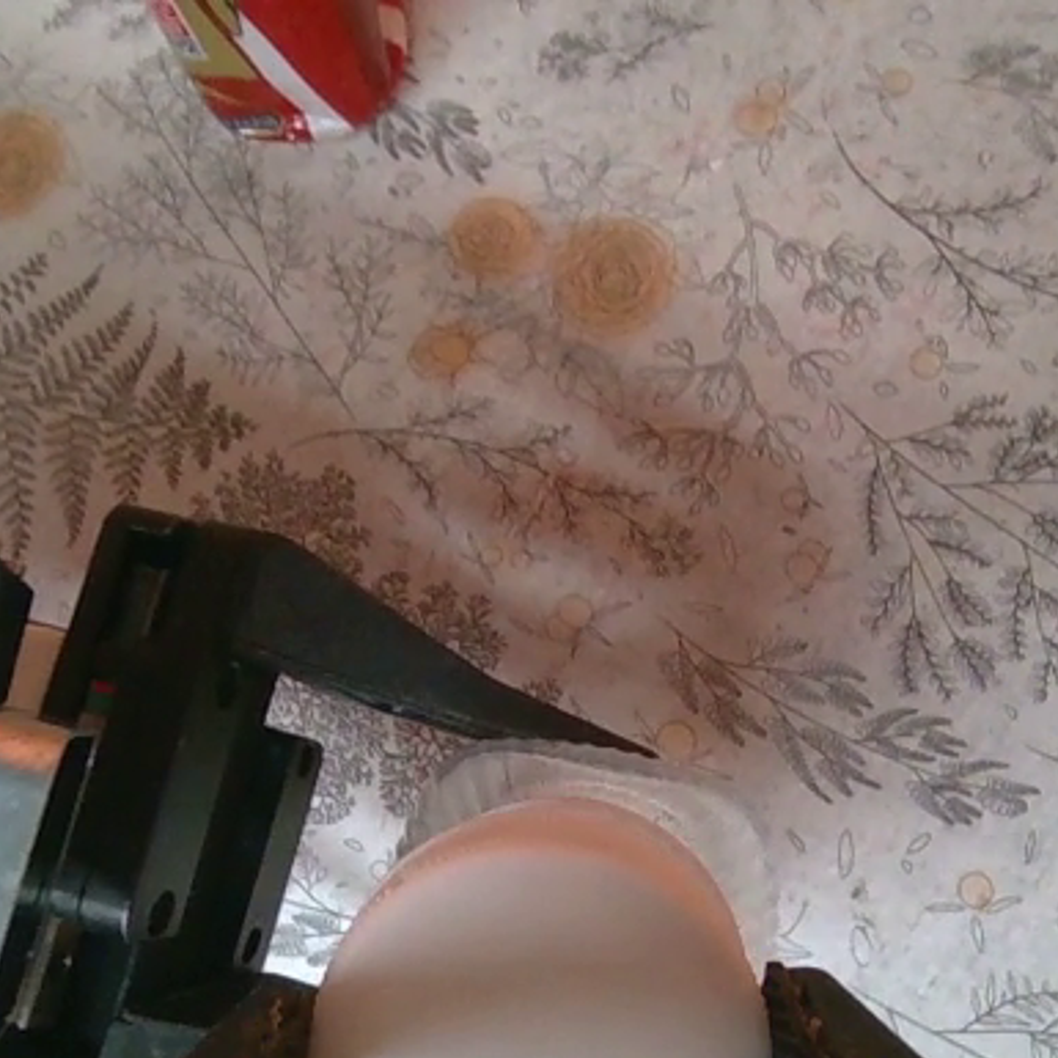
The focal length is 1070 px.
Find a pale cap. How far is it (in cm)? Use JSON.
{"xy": [542, 1045], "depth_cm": 8.8}
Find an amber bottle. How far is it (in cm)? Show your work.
Location: (281, 50)
Opposite edges: (188, 71), (405, 71)
Span in the image = 405 - 188 = 217 px
Real span ≈ 6.7 cm
Distance from the camera = focal length × real span / span in the image = 1070 × 6.7 / 217 = 33.0 cm
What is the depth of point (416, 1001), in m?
0.089
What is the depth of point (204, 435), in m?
0.340
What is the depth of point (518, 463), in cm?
32.2
